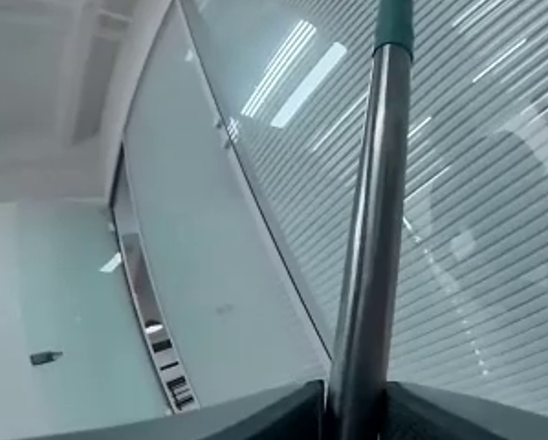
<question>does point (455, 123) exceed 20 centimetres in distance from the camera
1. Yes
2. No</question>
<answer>1</answer>
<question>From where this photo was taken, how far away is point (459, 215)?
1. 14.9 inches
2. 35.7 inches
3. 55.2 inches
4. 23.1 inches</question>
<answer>1</answer>
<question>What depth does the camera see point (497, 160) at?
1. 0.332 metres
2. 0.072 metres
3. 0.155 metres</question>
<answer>1</answer>
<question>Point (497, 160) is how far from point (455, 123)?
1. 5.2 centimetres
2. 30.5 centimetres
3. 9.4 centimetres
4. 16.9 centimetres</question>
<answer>3</answer>
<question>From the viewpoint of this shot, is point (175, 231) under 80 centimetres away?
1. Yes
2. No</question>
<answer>2</answer>
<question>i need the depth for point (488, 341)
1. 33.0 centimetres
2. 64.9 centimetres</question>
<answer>1</answer>
